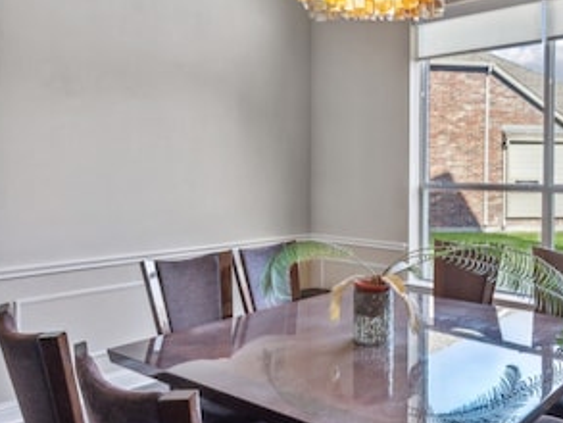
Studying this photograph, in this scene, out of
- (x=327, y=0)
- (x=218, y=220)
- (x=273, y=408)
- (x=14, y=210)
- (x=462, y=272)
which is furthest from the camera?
(x=218, y=220)

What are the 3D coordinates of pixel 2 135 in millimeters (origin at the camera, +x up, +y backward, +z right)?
(416, -3386, -1422)

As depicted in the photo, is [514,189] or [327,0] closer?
[327,0]

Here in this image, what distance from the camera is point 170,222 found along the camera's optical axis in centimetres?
401

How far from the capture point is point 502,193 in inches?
146

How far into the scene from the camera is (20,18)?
339 cm

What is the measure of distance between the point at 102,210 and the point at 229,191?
0.90 metres

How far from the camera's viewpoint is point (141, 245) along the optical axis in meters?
3.90

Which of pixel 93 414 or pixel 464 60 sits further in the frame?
pixel 464 60

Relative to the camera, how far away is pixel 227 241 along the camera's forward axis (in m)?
4.30

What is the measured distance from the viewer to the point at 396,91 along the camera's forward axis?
13.5 ft

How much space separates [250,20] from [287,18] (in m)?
0.36

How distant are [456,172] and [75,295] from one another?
8.35 ft

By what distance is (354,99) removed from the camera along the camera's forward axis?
4.42 meters

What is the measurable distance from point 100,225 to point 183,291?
124 cm

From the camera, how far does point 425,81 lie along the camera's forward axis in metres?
4.11

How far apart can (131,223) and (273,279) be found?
158 centimetres

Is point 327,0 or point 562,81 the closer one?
point 327,0

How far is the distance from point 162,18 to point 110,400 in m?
3.14

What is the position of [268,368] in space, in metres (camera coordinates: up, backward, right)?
(-0.49, -1.90, -0.03)

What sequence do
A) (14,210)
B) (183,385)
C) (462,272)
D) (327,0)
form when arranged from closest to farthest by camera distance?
(183,385)
(327,0)
(462,272)
(14,210)

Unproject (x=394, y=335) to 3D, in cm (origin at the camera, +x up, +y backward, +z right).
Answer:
(-47, -216, 44)

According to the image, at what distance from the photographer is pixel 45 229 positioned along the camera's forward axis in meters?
3.55
